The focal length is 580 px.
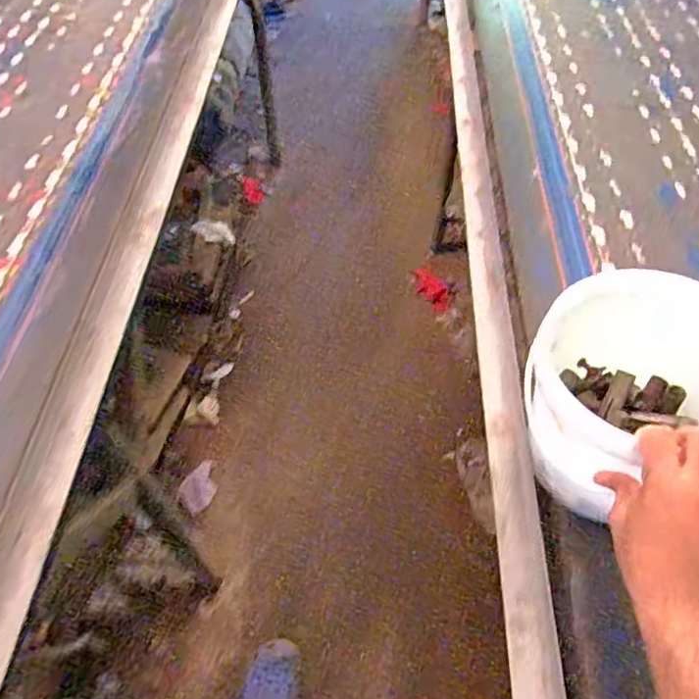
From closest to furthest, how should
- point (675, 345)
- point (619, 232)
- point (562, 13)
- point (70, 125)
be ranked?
point (675, 345)
point (619, 232)
point (70, 125)
point (562, 13)

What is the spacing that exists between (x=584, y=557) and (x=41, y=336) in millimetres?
708

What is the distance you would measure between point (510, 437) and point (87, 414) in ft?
1.657

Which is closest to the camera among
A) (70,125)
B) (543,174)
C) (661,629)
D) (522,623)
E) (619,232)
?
(661,629)

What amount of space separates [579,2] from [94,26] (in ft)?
3.882

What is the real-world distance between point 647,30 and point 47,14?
141.6 centimetres

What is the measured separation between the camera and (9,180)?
0.981 meters

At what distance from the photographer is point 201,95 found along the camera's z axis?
3.761ft

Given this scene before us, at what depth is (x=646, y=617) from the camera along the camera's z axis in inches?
16.34

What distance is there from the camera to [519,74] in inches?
46.62

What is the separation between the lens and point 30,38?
1338 mm

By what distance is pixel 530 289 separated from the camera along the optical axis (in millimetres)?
826

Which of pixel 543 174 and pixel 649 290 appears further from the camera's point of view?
pixel 543 174

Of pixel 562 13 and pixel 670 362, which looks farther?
pixel 562 13

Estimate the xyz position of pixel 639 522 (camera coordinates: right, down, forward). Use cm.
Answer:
(22.0, 13.1, 43.7)

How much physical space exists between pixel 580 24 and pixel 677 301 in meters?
1.070

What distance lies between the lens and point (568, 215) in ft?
2.988

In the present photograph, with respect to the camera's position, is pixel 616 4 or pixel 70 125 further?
pixel 616 4

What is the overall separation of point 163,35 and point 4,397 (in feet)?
3.165

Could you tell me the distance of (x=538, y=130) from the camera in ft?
3.468

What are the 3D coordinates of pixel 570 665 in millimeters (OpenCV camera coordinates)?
(208, 297, 546)

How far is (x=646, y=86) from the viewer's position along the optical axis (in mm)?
1160

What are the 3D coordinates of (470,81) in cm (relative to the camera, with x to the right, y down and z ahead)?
(24.9, -54.9, 118.7)
